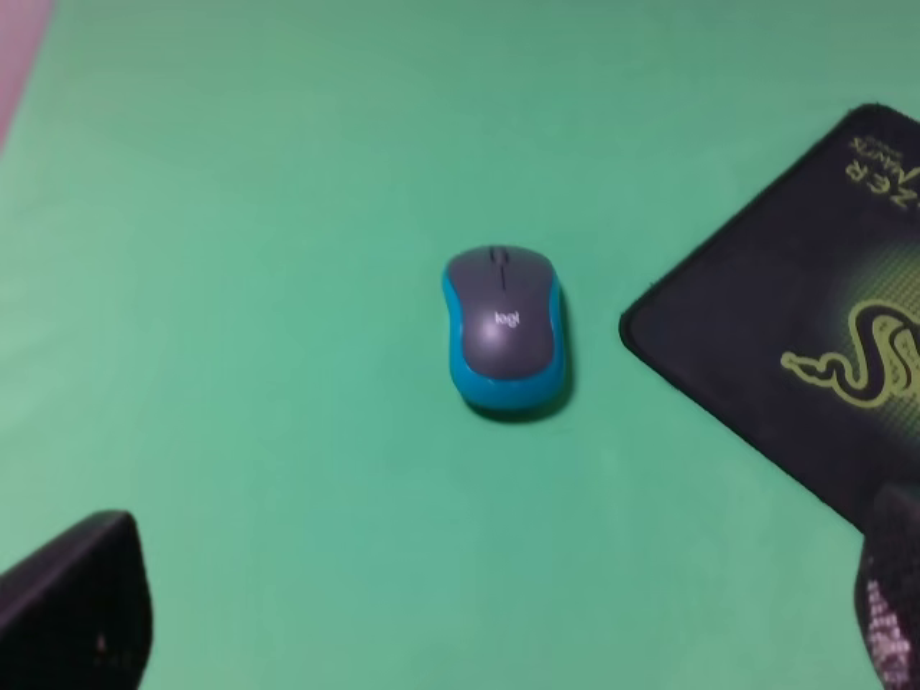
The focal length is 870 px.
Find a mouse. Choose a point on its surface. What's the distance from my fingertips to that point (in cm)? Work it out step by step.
Where the fingertips would meet: at (490, 562), depth ~ 12.4 cm
Mouse: at (503, 332), depth ~ 40.3 cm
Forward = object depth - fingertip depth = 40.3 - 12.4 = 27.9 cm
Right of the fingertips ~ 1.4 cm
Down from the fingertips ~ -3.8 cm
Distance = sqrt(forward**2 + right**2 + down**2) = sqrt(27.9**2 + 1.4**2 + (-3.8)**2) = 28.2 cm
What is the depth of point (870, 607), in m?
0.120
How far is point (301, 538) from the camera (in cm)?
38.8
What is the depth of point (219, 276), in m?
0.464
